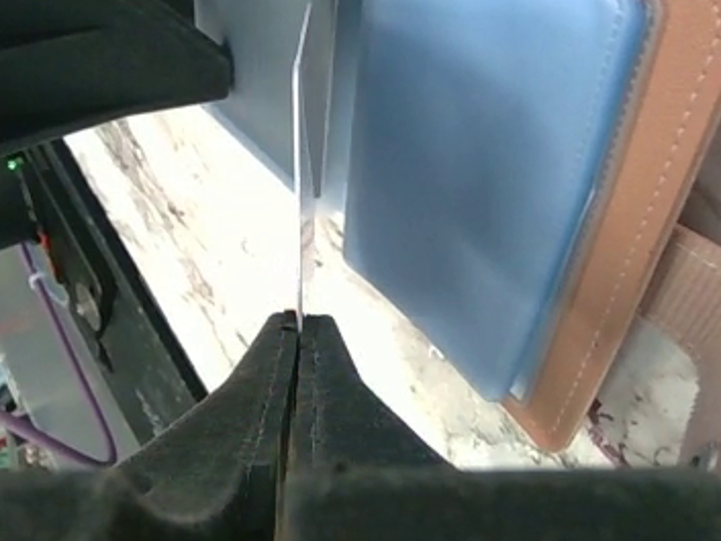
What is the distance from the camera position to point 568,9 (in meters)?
0.12

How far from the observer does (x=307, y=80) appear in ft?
0.58

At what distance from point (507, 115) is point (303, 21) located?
58 mm

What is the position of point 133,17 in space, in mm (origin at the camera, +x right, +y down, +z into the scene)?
(-53, -60, 184)

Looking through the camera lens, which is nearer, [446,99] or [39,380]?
[446,99]

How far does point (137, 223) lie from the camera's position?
0.37 metres

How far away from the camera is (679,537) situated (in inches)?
1.26

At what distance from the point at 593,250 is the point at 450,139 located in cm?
3.4

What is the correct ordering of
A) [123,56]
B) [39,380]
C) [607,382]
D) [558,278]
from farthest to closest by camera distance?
[39,380] → [123,56] → [607,382] → [558,278]

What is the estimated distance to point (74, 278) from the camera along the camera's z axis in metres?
0.47

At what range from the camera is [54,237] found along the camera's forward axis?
0.47 metres

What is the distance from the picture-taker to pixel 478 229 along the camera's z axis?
15.3 cm

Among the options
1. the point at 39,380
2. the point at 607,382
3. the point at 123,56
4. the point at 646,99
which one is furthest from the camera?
the point at 39,380

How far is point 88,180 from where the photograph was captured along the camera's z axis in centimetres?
40.7

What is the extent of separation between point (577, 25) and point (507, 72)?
0.65 inches

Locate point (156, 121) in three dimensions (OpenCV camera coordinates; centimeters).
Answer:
(-7.9, -5.8, 30.6)

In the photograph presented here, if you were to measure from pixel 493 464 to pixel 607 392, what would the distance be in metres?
0.05

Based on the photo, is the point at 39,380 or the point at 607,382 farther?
the point at 39,380

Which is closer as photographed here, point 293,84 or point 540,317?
point 540,317

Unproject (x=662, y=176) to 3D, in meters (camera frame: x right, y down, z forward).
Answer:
(0.045, -0.014, 0.119)

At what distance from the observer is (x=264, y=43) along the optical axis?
18.6 centimetres

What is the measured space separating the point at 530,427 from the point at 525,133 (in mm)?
65

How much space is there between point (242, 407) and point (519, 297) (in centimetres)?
7.0
